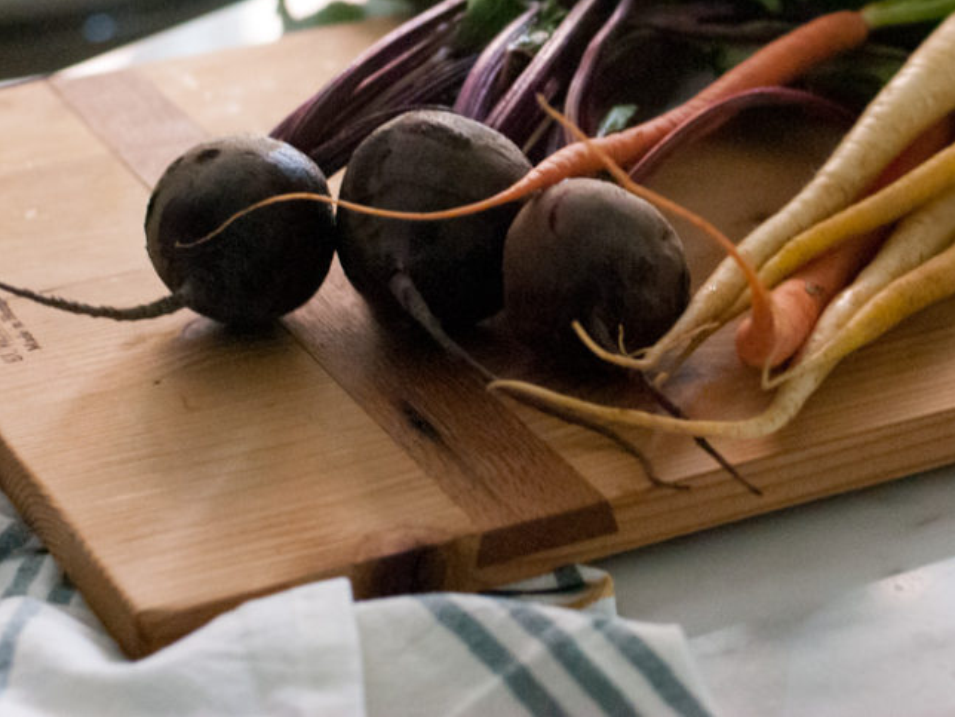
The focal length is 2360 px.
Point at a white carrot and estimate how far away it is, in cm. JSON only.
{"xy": [863, 150], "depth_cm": 67.9}
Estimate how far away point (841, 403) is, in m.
0.61
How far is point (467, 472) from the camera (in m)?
0.58
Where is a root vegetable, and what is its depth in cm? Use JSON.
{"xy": [239, 254], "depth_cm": 60.9}
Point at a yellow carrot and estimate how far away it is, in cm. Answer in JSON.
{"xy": [891, 302], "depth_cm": 62.5}
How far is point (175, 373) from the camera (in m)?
0.62
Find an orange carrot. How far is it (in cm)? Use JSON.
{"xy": [653, 129], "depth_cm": 67.8}
